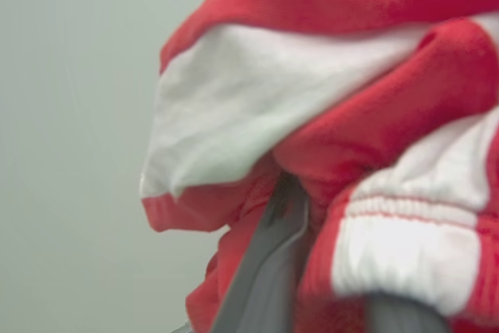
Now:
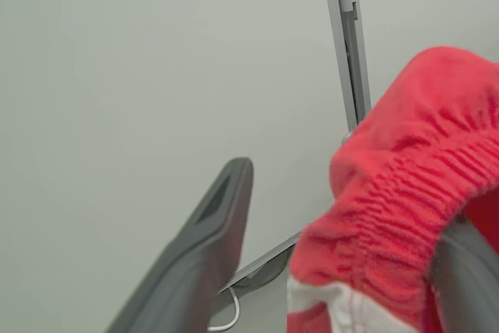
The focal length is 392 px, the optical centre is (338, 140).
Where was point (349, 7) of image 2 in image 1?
hidden
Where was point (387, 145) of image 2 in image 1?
moved
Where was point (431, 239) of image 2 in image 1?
moved
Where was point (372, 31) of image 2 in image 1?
hidden
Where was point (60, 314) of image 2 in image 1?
[106, 301]
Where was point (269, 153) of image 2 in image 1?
hidden
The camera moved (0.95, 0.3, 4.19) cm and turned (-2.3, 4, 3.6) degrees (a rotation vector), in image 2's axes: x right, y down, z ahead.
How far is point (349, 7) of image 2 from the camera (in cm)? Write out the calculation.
Same point in image 1: hidden, so can't triangulate
Estimated depth ≈ 76.4 cm
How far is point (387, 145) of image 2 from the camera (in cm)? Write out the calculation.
Same point in image 1: it moved, so can't triangulate
Estimated depth ≈ 9.5 cm
